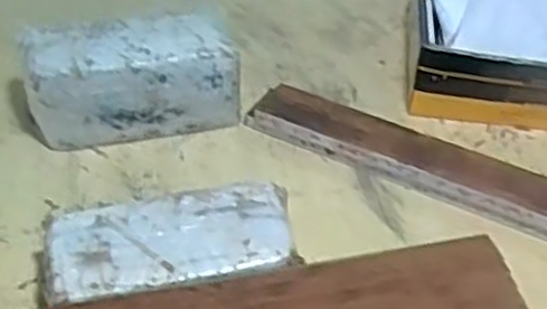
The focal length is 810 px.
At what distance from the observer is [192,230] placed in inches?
27.14

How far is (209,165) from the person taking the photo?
0.857 meters

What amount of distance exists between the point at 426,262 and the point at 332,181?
197mm

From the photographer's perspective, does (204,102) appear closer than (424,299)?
No

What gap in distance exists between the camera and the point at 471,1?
3.173 ft

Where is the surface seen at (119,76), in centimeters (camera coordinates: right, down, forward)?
(-15.4, -7.8, 81.6)

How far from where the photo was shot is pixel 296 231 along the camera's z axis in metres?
0.747

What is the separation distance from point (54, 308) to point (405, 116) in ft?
1.543

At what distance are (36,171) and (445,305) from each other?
43.3cm

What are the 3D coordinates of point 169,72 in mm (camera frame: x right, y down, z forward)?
(-106, -84, 828)

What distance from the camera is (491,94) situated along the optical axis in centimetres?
90.3

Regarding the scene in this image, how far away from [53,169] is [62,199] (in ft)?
0.151

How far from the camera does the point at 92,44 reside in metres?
0.835

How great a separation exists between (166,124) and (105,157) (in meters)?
0.072

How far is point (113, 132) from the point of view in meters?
0.855

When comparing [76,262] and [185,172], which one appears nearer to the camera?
[76,262]

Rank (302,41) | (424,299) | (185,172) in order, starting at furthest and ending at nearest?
(302,41) > (185,172) > (424,299)

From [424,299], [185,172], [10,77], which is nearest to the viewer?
[424,299]

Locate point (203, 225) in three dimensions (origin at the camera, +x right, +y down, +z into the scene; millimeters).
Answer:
(-60, 61, 693)

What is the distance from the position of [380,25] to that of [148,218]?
1.688 feet

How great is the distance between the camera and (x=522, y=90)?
0.885 metres

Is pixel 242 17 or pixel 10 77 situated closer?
pixel 10 77

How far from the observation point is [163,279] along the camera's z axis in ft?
2.152
